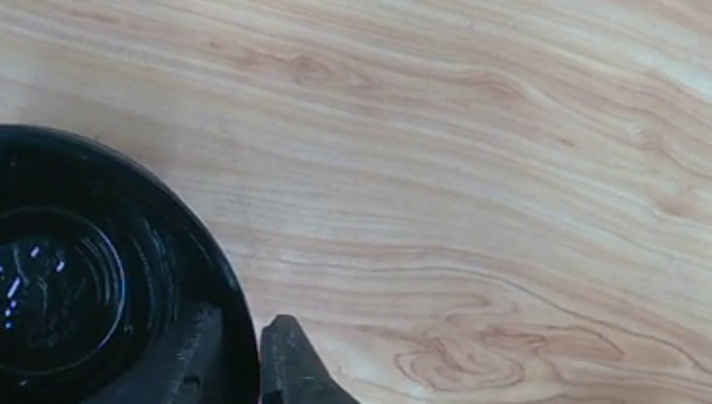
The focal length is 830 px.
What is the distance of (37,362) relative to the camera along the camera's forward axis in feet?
0.586

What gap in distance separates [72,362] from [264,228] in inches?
3.59

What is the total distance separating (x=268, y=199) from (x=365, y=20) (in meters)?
0.064

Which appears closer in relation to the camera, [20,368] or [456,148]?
[20,368]

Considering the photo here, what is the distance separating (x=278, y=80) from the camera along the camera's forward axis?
0.259m

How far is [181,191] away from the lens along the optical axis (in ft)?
0.829

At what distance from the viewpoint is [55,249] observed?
17.8 centimetres

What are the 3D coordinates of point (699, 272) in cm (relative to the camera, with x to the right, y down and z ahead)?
(12.0, 2.5, 30.7)

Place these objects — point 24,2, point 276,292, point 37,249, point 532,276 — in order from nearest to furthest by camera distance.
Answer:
point 37,249 → point 24,2 → point 276,292 → point 532,276

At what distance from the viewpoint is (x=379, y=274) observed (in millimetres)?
273

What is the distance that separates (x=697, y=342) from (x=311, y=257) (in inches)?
5.75

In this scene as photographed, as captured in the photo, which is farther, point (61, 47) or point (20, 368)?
point (61, 47)

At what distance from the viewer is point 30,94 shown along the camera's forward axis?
238 mm

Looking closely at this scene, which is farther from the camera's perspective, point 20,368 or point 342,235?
point 342,235

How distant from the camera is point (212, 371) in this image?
4.81 inches

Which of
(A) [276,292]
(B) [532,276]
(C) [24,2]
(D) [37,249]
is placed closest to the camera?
(D) [37,249]

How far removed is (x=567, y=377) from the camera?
11.62 inches

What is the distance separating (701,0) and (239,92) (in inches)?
6.41

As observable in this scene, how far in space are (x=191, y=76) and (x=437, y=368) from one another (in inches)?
4.92

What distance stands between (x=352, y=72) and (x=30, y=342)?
0.437 ft

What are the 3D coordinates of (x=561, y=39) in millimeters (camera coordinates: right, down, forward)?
(67, -53, 285)

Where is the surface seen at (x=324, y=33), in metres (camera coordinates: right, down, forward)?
(-0.010, -0.052, 0.262)

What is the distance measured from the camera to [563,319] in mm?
293
